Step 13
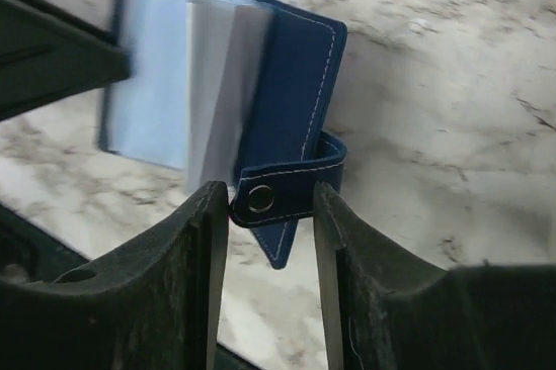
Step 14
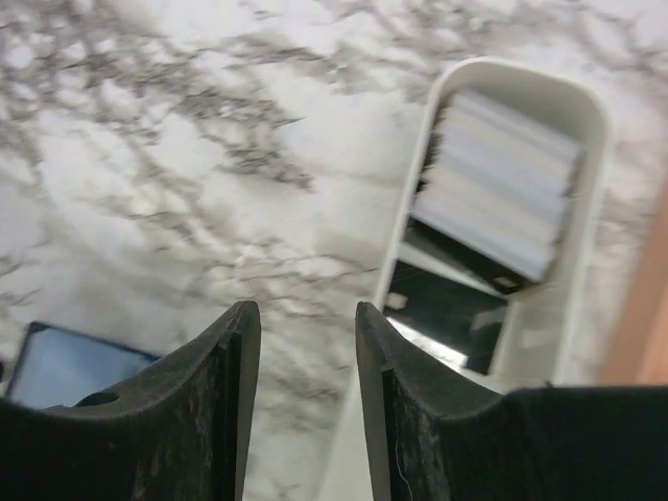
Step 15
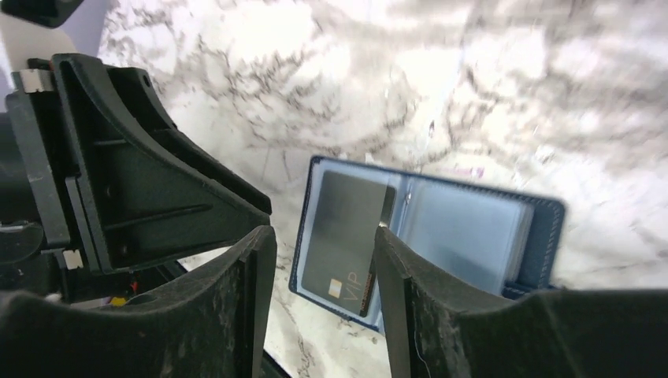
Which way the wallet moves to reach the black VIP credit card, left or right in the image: left.
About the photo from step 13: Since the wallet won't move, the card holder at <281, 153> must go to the left in the image to meet it.
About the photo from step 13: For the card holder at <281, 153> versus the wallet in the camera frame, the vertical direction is down.
